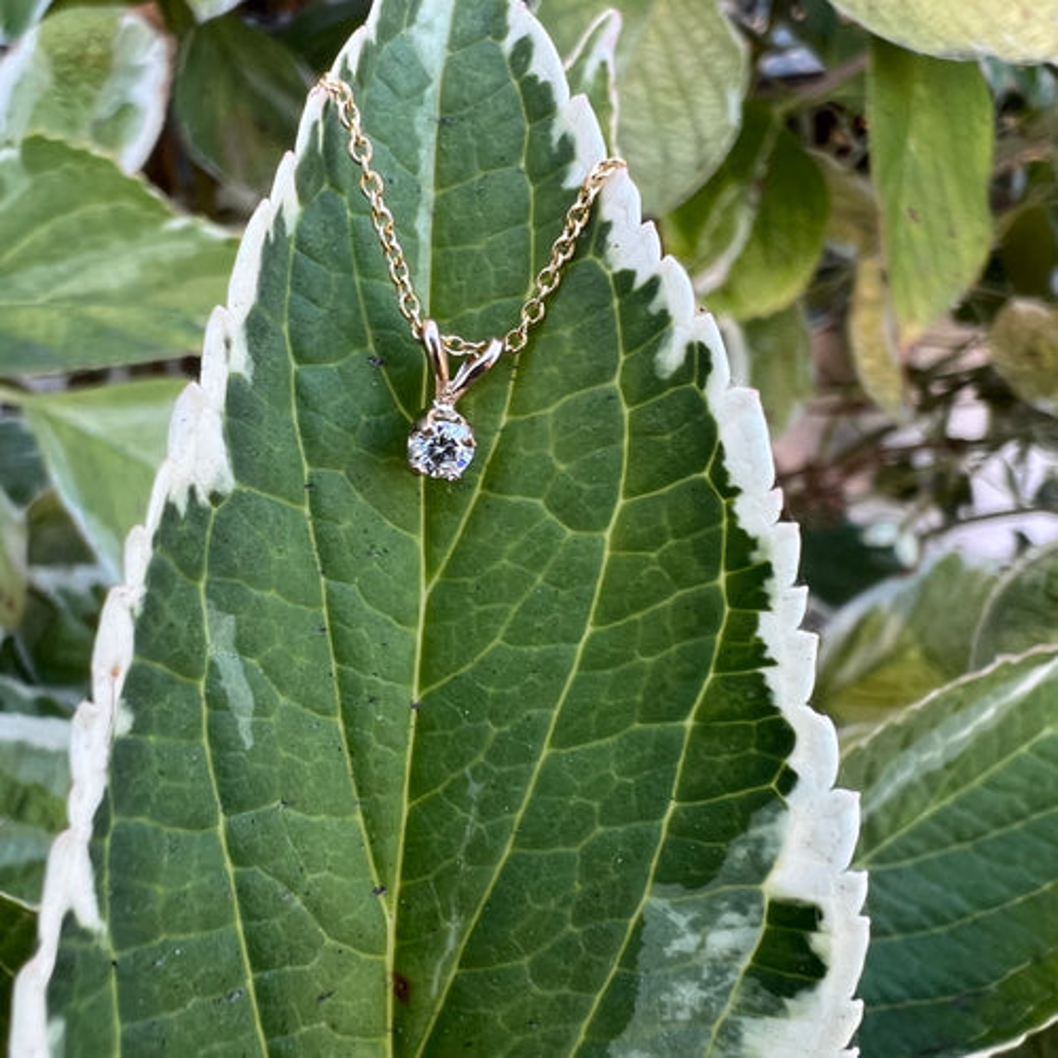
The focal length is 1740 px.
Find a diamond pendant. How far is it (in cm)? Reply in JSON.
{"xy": [443, 420], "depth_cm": 12.5}
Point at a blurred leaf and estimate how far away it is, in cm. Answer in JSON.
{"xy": [929, 178], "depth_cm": 19.4}
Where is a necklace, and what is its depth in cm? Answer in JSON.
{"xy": [441, 417], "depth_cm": 12.5}
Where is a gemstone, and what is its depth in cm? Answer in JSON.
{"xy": [441, 443], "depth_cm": 12.6}
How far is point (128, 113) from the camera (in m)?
0.202
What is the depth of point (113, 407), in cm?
19.0
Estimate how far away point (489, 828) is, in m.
0.124
